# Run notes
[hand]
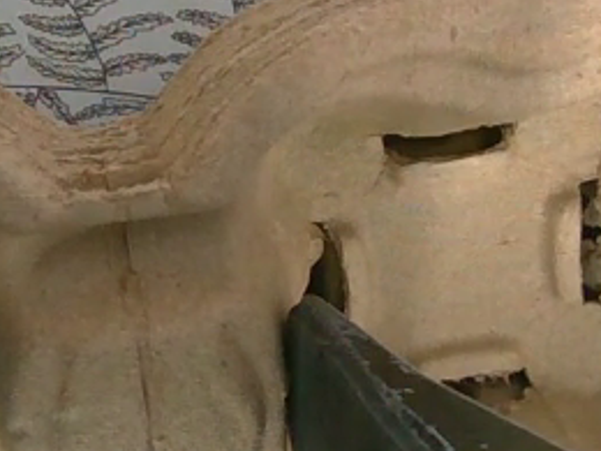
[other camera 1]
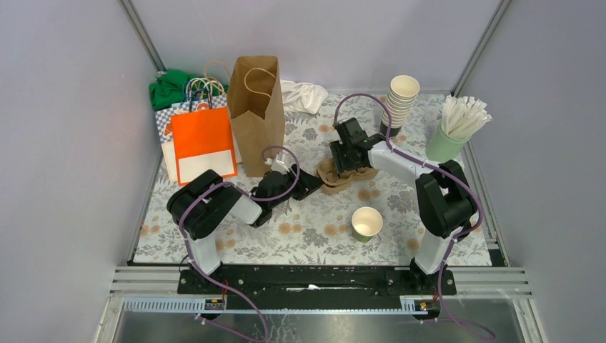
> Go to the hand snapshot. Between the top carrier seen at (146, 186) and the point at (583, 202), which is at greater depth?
Probably the point at (583, 202).
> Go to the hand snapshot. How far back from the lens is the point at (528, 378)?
Close to 16.9cm.
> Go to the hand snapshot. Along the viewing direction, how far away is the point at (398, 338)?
About 15.9cm from the camera.
